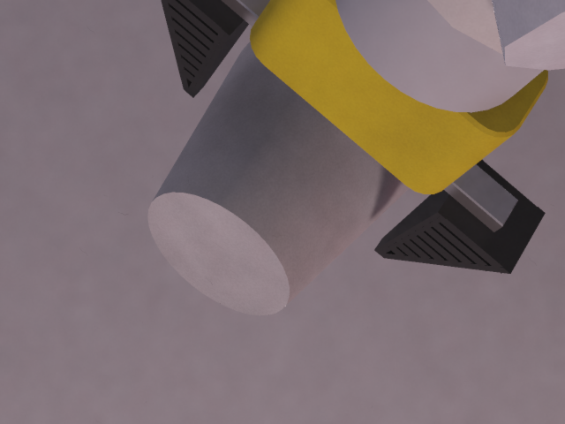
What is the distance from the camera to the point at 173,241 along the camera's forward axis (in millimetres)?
405

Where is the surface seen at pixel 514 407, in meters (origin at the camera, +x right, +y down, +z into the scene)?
(0.263, 0.222, 1.205)

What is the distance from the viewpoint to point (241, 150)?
38.1 centimetres

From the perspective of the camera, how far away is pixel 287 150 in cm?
38.2

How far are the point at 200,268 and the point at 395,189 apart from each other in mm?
82

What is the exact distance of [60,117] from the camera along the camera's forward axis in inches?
48.33

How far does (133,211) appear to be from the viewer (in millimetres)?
1220

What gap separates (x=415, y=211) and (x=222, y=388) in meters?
0.851

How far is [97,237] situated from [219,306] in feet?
0.529

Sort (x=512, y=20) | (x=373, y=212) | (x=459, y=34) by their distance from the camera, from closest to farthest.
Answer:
(x=512, y=20)
(x=459, y=34)
(x=373, y=212)

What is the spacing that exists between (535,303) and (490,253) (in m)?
0.892

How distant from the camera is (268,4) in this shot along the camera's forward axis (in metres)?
0.328

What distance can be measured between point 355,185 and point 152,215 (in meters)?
0.077

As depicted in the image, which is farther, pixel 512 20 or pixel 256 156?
pixel 256 156

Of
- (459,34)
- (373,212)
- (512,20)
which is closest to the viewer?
(512,20)

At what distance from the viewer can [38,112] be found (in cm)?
122.8

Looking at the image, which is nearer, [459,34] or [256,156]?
[459,34]

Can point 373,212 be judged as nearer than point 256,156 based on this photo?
No

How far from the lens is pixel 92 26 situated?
123.4cm

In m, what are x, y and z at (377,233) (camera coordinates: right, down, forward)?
(0.109, 0.025, 1.218)

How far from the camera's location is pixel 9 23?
4.051 feet

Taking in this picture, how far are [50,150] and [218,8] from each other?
2.988ft

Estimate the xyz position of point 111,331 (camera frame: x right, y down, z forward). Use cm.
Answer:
(-19.5, 13.7, 121.1)
